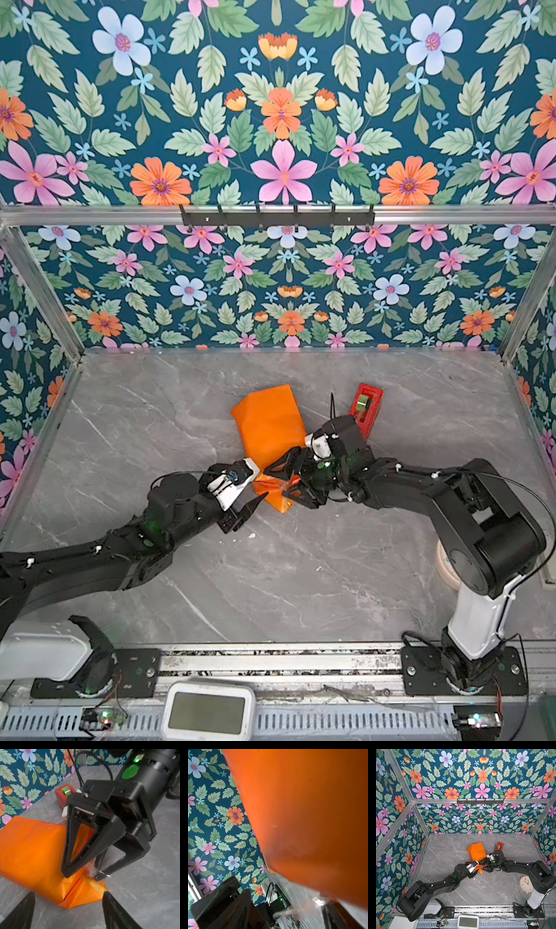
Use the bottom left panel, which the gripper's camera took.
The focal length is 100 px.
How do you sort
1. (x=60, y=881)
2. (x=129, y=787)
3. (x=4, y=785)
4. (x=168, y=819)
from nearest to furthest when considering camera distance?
(x=129, y=787) → (x=60, y=881) → (x=168, y=819) → (x=4, y=785)

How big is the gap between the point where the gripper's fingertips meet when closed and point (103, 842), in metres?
0.058

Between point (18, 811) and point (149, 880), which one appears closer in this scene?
point (149, 880)

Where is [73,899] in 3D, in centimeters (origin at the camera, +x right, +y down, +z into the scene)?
(-3.2, 10.5, 18.2)

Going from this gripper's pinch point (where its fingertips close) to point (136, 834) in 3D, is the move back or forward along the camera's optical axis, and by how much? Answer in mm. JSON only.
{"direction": "forward", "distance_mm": 22}

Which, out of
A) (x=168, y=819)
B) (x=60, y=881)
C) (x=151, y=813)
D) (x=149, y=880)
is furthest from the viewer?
(x=168, y=819)

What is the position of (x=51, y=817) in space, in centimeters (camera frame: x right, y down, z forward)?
(-15.1, -7.6, 36.9)

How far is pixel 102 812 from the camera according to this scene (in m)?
0.088

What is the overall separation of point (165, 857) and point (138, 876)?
0.227 ft

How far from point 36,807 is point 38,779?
0.159 meters

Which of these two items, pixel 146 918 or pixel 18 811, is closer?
pixel 146 918

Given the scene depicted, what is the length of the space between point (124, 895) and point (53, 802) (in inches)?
16.51

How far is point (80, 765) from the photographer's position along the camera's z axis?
27.31 inches

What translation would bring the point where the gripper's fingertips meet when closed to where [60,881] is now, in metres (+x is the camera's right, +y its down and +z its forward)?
(-0.022, 0.005, 0.045)

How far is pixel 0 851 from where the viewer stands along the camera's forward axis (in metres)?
0.178

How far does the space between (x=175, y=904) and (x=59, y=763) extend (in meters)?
0.699

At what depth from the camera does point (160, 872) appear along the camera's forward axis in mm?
218

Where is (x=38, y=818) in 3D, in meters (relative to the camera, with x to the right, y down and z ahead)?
(-0.211, -0.079, 0.379)

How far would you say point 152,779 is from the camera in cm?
11.4

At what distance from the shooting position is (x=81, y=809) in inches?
4.01

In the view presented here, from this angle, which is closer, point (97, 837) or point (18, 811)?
point (97, 837)

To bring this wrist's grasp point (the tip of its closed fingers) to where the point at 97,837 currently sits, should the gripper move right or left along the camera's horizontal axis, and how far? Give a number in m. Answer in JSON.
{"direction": "right", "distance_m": 0.026}

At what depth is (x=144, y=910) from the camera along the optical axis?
0.596ft

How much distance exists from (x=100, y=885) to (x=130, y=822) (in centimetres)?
13.2

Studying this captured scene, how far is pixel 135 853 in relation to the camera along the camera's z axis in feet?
0.503

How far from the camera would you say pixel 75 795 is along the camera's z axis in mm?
116

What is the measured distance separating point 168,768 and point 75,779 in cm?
53.0
